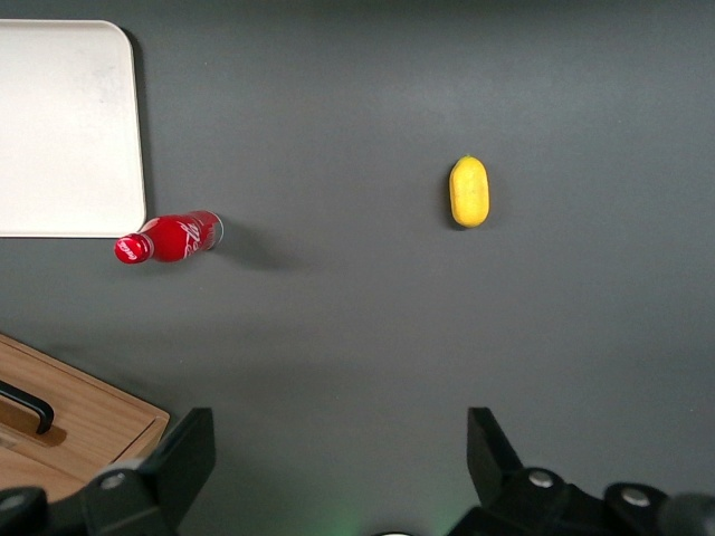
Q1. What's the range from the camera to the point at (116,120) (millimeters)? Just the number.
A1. 546

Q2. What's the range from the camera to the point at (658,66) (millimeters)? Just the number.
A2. 539

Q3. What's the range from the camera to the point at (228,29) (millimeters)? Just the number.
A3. 529

